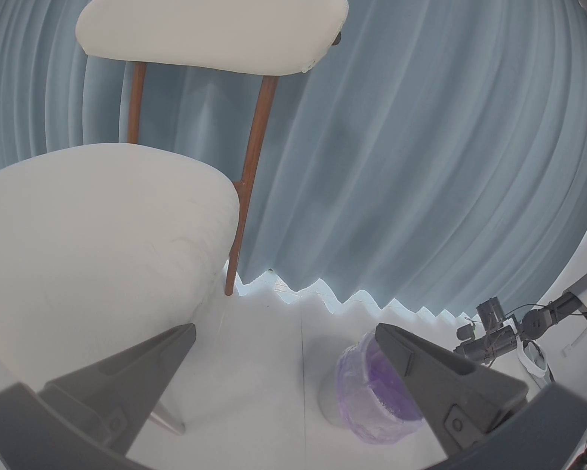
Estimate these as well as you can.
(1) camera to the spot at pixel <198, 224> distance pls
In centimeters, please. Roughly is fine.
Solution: 16 cm.
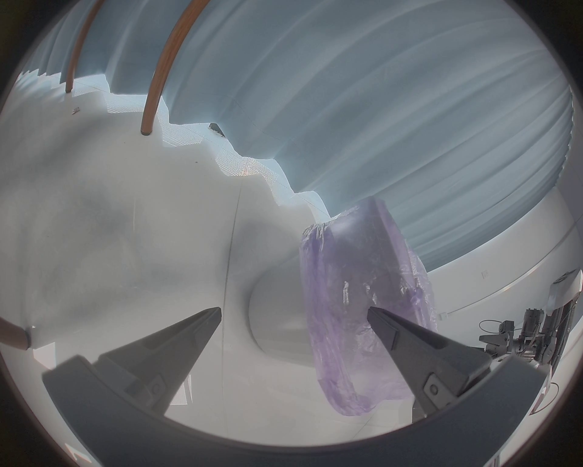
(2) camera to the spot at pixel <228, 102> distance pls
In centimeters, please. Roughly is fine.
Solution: 29 cm.
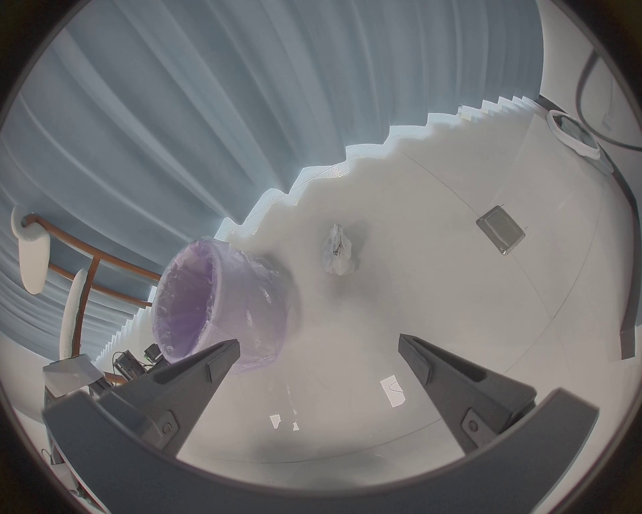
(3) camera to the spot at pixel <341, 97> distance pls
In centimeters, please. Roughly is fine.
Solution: 42 cm.
